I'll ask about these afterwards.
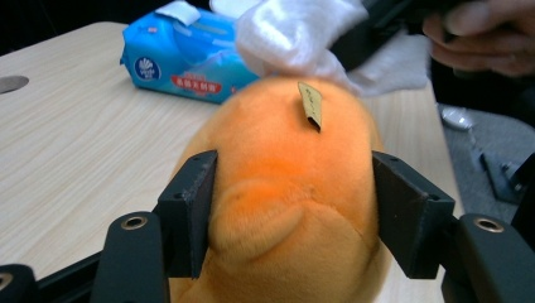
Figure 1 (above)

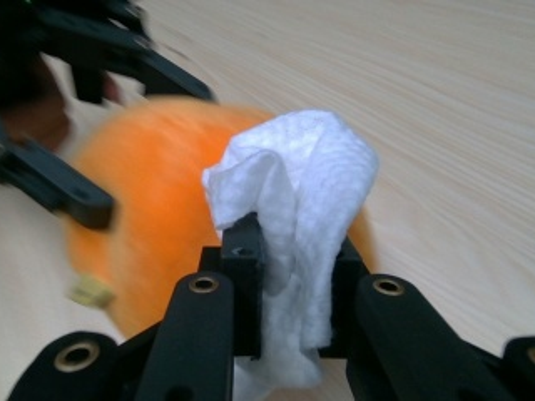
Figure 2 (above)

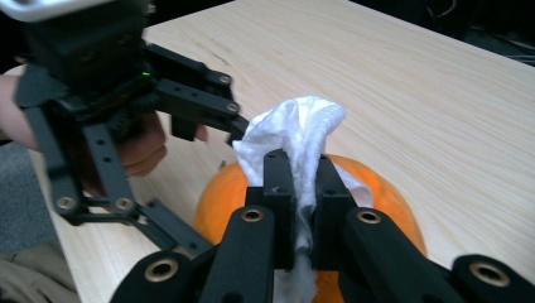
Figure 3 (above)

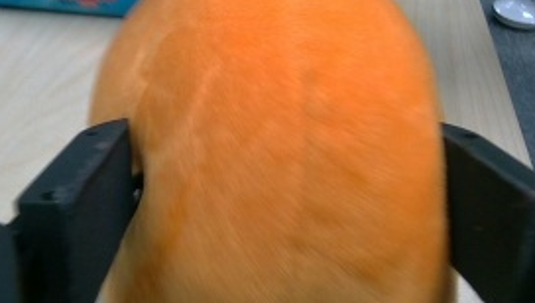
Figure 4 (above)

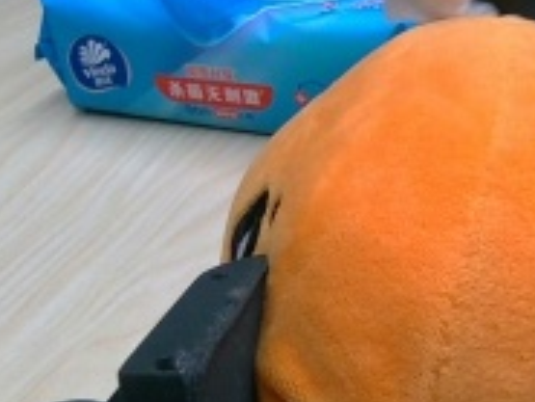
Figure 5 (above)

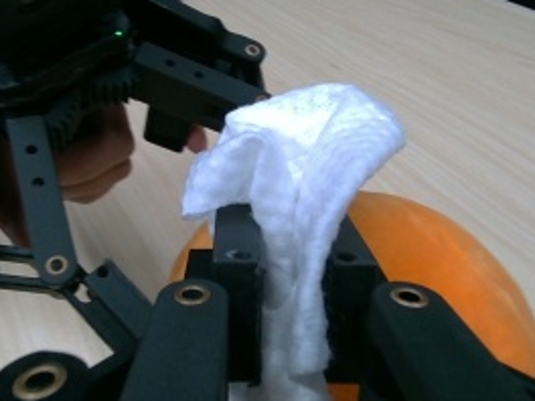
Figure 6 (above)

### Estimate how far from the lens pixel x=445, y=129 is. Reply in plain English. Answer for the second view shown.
Along the camera's viewing axis, pixel x=445, y=129 is 266 millimeters out.

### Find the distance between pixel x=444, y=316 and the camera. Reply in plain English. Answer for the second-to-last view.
Pixel x=444, y=316 lies at roughly 67 millimeters from the camera.

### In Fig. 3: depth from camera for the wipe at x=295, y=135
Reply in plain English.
The depth of the wipe at x=295, y=135 is 94 millimeters.

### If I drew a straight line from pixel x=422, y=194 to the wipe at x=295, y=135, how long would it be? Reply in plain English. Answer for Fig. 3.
The direct distance between pixel x=422, y=194 and the wipe at x=295, y=135 works out to 213 millimeters.

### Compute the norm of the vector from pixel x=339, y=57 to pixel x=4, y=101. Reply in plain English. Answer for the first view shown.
The distance of pixel x=339, y=57 from pixel x=4, y=101 is about 379 millimeters.

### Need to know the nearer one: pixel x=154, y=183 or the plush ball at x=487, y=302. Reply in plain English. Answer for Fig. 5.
Between pixel x=154, y=183 and the plush ball at x=487, y=302, the one closer to the camera is the plush ball at x=487, y=302.

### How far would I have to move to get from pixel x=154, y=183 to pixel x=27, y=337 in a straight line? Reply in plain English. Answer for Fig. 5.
The real-world distance between pixel x=154, y=183 and pixel x=27, y=337 is approximately 93 millimeters.

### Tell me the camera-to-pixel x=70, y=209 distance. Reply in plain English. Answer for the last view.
Pixel x=70, y=209 is at a depth of 283 millimeters.

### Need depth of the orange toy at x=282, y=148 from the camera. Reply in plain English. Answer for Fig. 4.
The range from the camera to the orange toy at x=282, y=148 is 69 millimeters.

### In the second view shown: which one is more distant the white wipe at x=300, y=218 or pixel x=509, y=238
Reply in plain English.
Of the white wipe at x=300, y=218 and pixel x=509, y=238, the one sitting further away is pixel x=509, y=238.

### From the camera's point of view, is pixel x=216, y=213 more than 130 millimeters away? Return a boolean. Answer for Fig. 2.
false

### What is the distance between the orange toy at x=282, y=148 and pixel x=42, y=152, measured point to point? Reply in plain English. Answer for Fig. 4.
The actual distance between the orange toy at x=282, y=148 and pixel x=42, y=152 is close to 184 millimeters.

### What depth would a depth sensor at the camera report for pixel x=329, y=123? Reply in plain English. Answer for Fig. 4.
The z-distance from the camera to pixel x=329, y=123 is 72 millimeters.

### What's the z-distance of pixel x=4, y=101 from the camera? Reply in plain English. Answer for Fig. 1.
Along the camera's viewing axis, pixel x=4, y=101 is 309 millimeters out.

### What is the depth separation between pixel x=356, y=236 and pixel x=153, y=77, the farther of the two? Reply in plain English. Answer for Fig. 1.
The additional distance from the camera to pixel x=153, y=77, beyond pixel x=356, y=236, is 242 millimeters.

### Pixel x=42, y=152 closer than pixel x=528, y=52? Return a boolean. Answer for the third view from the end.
true

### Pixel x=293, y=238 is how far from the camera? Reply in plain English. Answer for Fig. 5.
From the lens, pixel x=293, y=238 is about 83 millimeters away.

